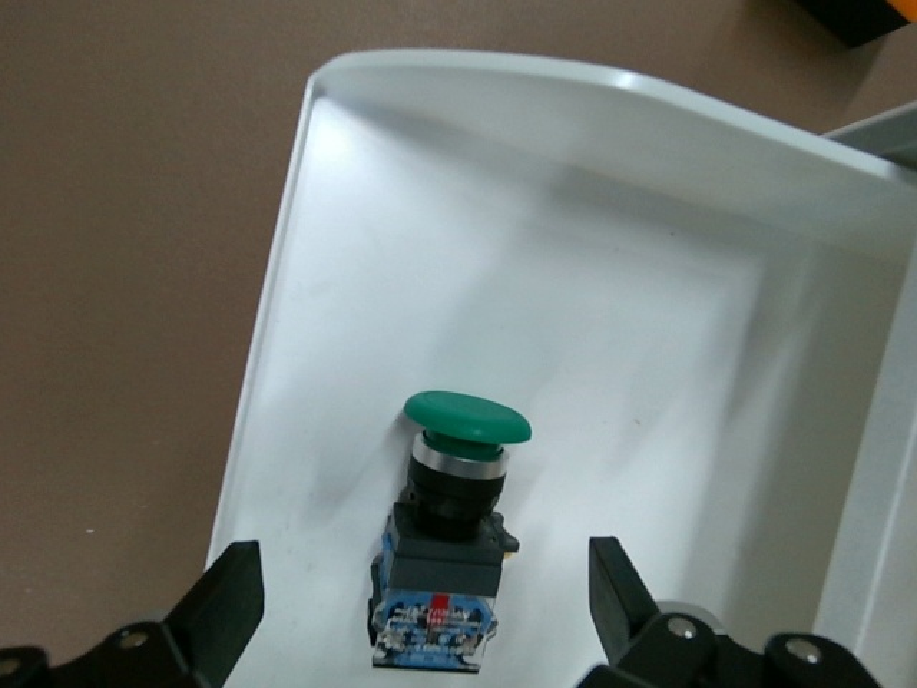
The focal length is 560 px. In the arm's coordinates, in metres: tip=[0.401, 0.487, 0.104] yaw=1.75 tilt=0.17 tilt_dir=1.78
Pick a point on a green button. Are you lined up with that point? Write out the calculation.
Green button: at (456, 505)
Where the gripper would land: (425, 548)
Offset right in the image ≈ 0.010 m
Offset up in the image ≈ 0.014 m
Image right, in the arm's axes = (cos(yaw), sin(yaw)) = (cos(1.75), sin(1.75)) = (-0.178, 0.984)
Image up, in the arm's axes = (-sin(yaw), cos(yaw)) = (-0.984, -0.178)
Move = offset right × image right + offset up × image up = 0.010 × (-0.178, 0.984) + 0.014 × (-0.984, -0.178) = (-0.016, 0.007) m
Goal = tip + move = (0.401, 0.487) + (-0.016, 0.007) = (0.385, 0.494) m
Distance to move = √((-0.016)² + 0.007²) = 0.017 m
Lined up (within 0.02 m)? 0.017 < 0.02, so yes
